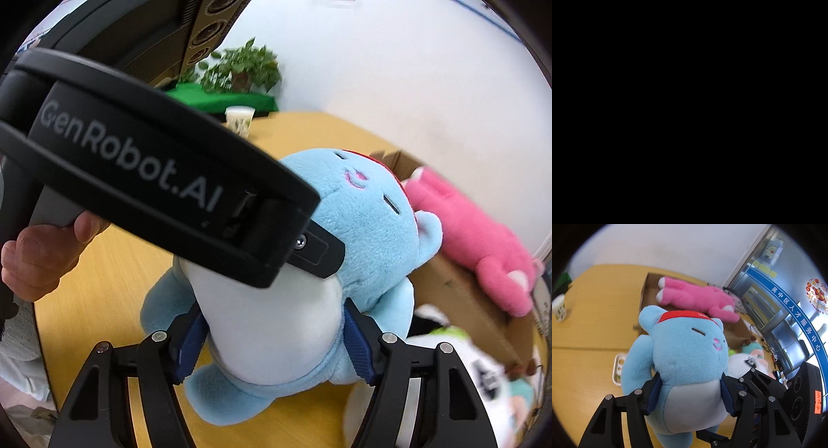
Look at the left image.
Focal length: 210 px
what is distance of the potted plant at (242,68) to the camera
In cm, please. 89.4
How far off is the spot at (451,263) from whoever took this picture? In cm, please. 30.3
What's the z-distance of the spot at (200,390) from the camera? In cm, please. 9.6
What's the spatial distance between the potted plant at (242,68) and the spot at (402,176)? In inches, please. 39.7
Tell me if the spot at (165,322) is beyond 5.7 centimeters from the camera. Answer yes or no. Yes
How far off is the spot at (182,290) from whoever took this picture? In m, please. 0.116
